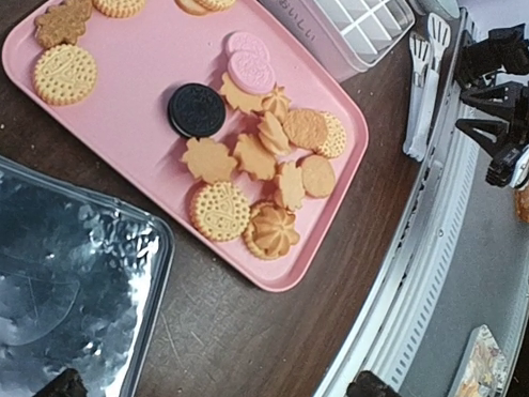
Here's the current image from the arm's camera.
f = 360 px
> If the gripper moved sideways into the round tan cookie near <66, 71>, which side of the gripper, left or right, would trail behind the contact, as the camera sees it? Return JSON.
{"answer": "right"}
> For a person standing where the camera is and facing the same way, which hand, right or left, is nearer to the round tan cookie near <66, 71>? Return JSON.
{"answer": "left"}
